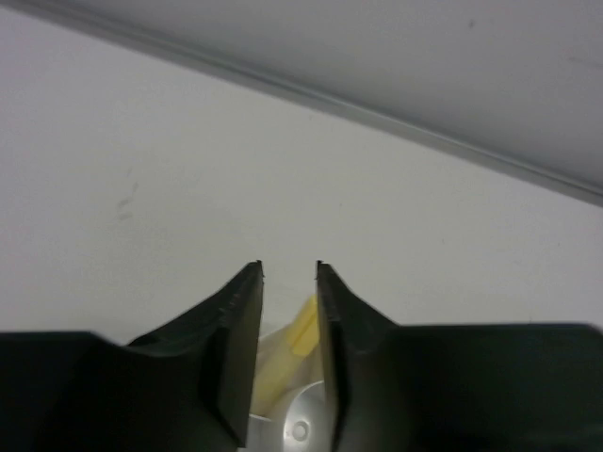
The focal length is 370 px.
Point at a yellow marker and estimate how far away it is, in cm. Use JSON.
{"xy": [277, 371], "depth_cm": 25.8}
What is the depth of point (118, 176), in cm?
38.9
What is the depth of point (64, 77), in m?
0.431
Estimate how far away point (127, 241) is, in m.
0.359
